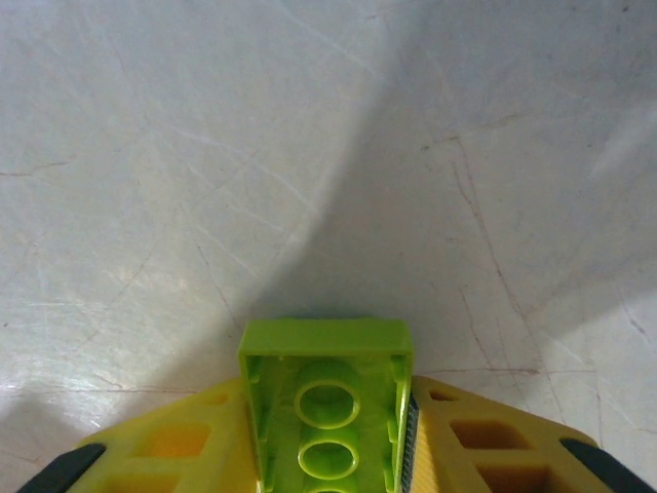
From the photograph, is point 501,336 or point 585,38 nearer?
point 585,38

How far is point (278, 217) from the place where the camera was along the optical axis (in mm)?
76

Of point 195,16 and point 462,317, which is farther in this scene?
point 462,317

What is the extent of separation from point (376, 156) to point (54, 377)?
0.090m

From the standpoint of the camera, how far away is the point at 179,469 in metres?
0.057

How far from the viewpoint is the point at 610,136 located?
6.9 centimetres

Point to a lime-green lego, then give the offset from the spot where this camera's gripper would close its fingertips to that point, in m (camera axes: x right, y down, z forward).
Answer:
(326,416), offset (-0.001, -0.002, -0.014)

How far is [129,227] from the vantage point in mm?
78

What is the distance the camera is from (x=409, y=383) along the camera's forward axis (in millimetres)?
75

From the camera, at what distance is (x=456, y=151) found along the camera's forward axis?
0.071 meters

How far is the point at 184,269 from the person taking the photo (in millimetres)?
82

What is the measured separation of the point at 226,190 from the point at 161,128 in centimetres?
1.5

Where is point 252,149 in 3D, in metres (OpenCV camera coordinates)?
(-0.013, -0.017, 0.071)

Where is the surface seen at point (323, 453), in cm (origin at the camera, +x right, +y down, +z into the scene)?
(0.0, 4.4, 8.5)

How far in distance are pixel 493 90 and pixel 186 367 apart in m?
0.084

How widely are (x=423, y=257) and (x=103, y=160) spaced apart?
0.204 ft

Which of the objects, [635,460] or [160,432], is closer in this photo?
[160,432]

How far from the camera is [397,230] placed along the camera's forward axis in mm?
77
